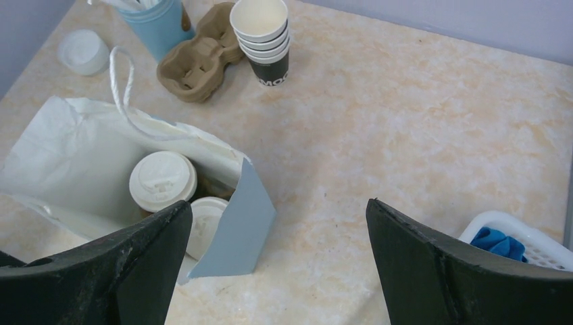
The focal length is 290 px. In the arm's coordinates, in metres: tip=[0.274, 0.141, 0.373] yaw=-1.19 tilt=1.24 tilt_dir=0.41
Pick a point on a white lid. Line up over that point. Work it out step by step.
White lid: at (163, 174)
Spot straight below the gripper: (298, 256)
Offset right in the image ≈ -0.181 m
Offset up in the image ≈ 0.099 m
Image right, in the arm's axes = (cos(yaw), sin(yaw)) = (cos(-1.19), sin(-1.19)) = (0.372, -0.928)
Image up, in the arm's axes = (-sin(yaw), cos(yaw)) = (0.928, 0.372)
Move = offset right · image right + offset up · image up = -0.181 · (0.372, -0.928) + 0.099 · (0.928, 0.372) = (0.025, 0.205) m
Goal = tip + move = (0.274, 0.141) + (0.025, 0.205) = (0.299, 0.346) m
Length of the move = √(0.025² + 0.205²) = 0.207 m
Lined up to begin with (within 0.02 m)? 0.207 ≥ 0.02, so no
